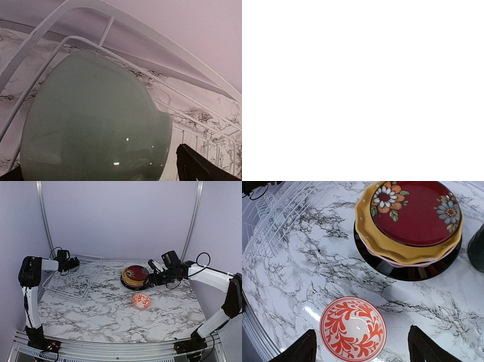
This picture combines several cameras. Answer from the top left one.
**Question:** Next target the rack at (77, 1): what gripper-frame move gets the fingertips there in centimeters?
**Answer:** The rack at (77, 1) is 3 centimeters to the left, 10 centimeters up and 5 centimeters forward.

